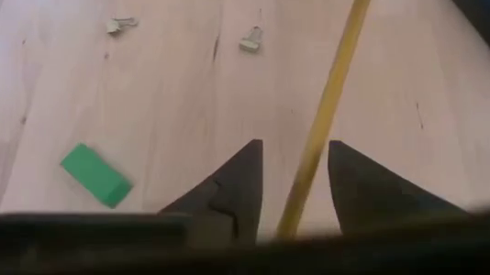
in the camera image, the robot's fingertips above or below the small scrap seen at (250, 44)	Below
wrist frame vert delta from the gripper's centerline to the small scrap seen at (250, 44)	1.8 cm up
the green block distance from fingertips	15.7 cm
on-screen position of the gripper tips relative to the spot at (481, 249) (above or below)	Above
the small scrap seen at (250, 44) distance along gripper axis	15.4 cm
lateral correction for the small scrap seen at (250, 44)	Left
